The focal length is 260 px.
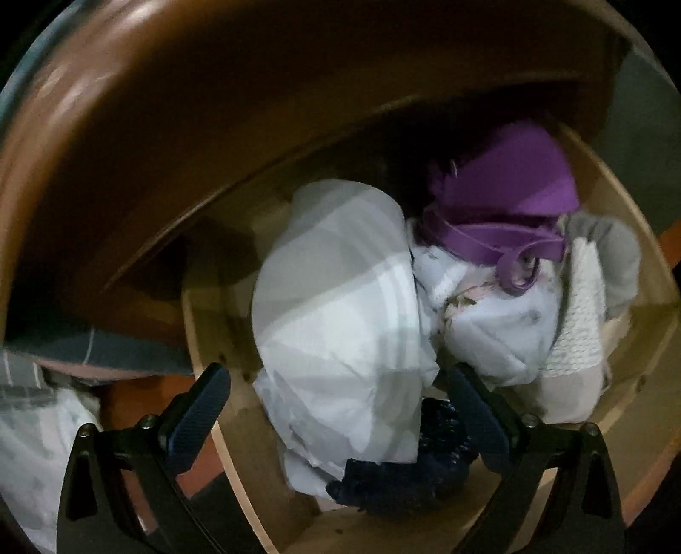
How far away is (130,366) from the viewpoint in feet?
0.503

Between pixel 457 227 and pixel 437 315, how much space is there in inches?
1.63

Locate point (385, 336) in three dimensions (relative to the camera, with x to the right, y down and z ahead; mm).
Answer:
(22, 22, 118)

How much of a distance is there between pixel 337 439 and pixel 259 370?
0.100m

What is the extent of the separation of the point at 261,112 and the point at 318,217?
0.247 ft

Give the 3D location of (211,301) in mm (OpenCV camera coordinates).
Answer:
(-102, 10, 194)

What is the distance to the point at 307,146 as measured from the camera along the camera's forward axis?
91 mm

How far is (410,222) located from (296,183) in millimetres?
135

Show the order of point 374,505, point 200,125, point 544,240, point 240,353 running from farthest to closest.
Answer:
1. point 240,353
2. point 374,505
3. point 544,240
4. point 200,125

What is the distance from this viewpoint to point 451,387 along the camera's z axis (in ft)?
0.332

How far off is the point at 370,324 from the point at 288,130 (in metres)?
0.089

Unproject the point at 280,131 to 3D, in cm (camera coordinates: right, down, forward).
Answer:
(-2.0, -5.5, 7.8)

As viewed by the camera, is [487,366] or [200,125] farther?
[487,366]

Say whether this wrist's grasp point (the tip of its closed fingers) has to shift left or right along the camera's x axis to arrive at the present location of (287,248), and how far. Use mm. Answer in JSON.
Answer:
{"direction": "left", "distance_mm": 29}

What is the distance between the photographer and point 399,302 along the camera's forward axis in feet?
0.386

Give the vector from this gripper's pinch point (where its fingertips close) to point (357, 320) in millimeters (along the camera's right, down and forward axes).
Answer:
(9, -20, -8)

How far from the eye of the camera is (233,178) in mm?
87

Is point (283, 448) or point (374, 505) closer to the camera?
point (374, 505)

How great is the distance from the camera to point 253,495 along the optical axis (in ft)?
0.391

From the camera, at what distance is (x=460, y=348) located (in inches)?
4.00

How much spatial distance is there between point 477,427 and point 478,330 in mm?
38

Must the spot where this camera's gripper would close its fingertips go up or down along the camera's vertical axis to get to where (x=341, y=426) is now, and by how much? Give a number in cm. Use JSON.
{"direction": "down", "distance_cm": 3.7}

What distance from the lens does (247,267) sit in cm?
24.3

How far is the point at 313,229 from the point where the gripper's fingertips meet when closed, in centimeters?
6.9

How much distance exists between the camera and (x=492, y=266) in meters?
0.101

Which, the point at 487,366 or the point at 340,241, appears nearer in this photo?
the point at 487,366

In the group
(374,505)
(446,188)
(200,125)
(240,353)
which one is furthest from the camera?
(240,353)
